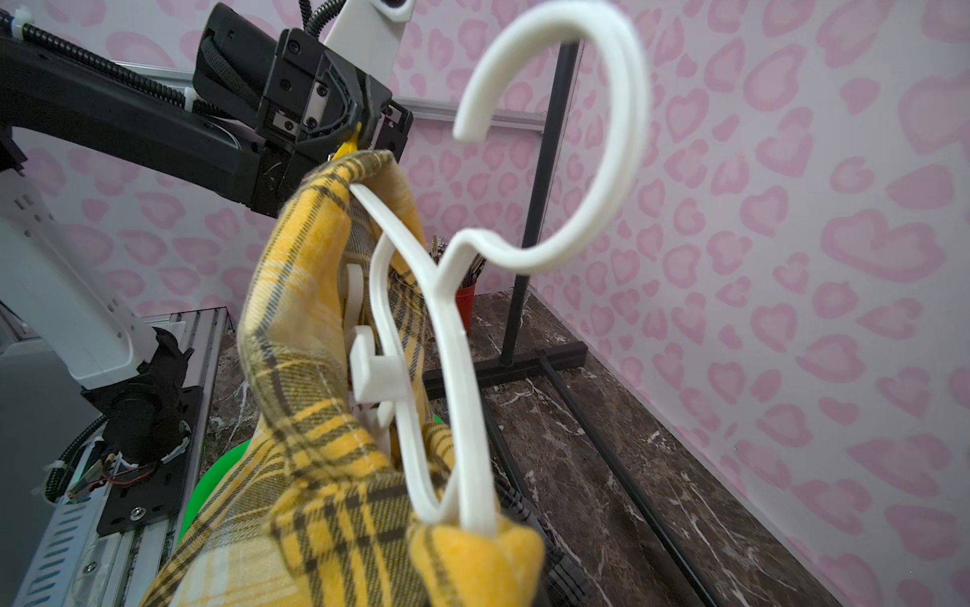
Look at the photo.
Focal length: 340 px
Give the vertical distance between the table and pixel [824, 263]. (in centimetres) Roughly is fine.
33
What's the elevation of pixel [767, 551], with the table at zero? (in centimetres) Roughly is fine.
0
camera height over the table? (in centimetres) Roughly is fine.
46
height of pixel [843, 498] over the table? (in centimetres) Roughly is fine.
9
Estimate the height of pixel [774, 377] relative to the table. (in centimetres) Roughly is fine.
17
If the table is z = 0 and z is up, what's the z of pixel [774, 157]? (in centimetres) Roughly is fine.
42
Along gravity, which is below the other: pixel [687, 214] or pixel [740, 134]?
pixel [687, 214]
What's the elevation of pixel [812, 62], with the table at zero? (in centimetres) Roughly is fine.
52
